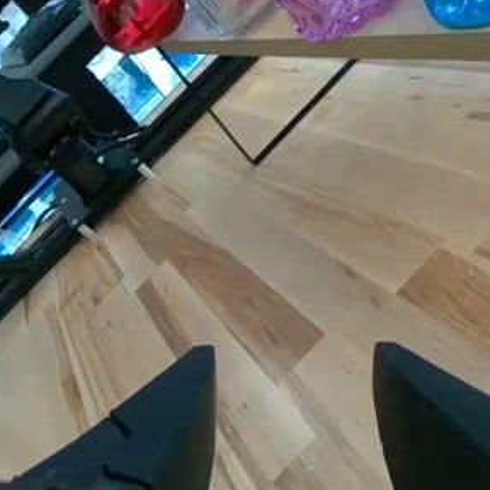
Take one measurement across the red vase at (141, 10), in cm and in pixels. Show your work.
True size ≈ 6.3 cm
Opposite edges: (92, 10), (182, 10)
Apparent size = 182 − 92 = 90 px
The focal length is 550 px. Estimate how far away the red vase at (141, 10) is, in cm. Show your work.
Depth = focal length × true size ÷ apparent size = 550 × 6.3 ÷ 90 = 38.5 cm
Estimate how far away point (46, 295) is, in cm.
66.1
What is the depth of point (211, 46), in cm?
35.6
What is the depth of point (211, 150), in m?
0.628
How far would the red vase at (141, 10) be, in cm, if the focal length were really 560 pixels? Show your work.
Depth = focal length × true size ÷ apparent size = 560 × 6.3 ÷ 90 = 39.2 cm
